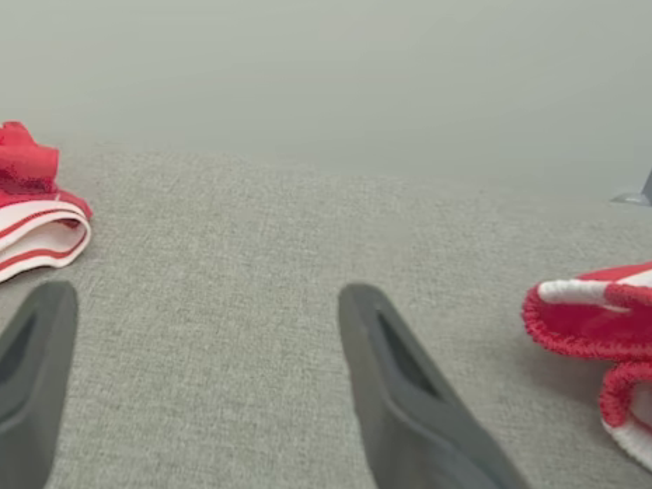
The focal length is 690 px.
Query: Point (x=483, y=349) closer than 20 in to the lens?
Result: yes
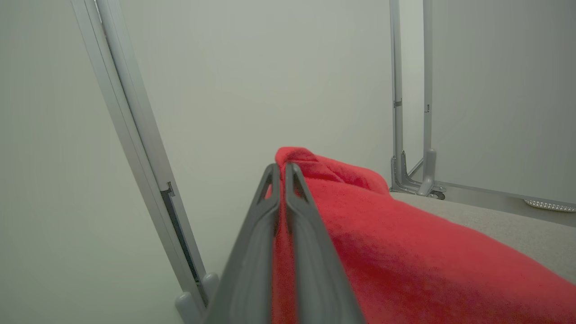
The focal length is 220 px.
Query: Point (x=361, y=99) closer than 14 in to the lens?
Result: no
